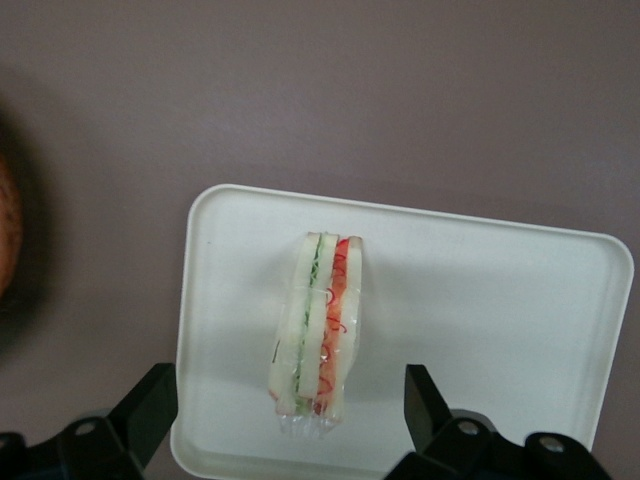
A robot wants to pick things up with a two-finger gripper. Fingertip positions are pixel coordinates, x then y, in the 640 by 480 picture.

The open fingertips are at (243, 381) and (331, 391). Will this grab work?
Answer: No

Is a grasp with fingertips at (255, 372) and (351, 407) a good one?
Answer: Yes

